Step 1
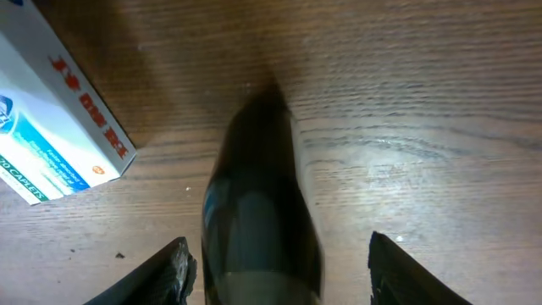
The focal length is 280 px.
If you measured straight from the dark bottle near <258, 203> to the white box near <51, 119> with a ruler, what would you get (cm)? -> 8.8 centimeters
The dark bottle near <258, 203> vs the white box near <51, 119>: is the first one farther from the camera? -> no
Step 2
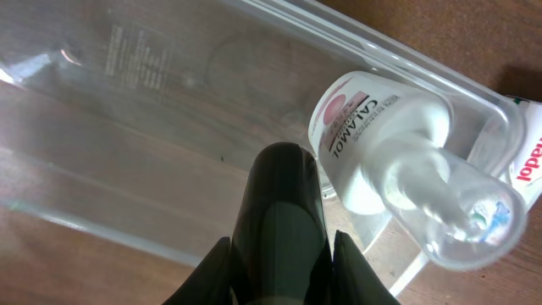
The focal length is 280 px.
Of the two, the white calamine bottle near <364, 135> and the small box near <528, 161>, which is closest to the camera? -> the white calamine bottle
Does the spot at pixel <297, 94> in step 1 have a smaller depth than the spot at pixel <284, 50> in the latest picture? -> yes
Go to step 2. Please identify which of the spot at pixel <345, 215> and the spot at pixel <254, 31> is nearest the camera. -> the spot at pixel <254, 31>
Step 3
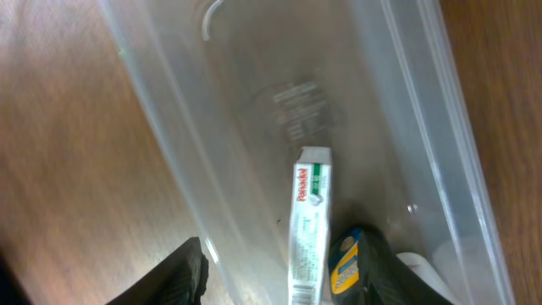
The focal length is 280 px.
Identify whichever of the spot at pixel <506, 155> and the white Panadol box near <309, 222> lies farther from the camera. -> the spot at pixel <506, 155>
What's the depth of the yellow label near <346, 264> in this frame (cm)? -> 19.3 centimeters
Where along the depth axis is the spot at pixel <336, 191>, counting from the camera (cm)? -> 23.4 centimeters
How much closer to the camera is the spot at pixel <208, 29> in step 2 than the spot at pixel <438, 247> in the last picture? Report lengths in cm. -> 4.0 centimeters
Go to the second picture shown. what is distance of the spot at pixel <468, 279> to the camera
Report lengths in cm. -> 27.9 centimeters
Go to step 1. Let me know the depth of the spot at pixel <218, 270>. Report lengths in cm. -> 7.0 centimeters
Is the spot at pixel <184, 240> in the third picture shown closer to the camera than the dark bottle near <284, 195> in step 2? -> no
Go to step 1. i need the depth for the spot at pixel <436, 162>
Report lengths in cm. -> 14.1 centimeters
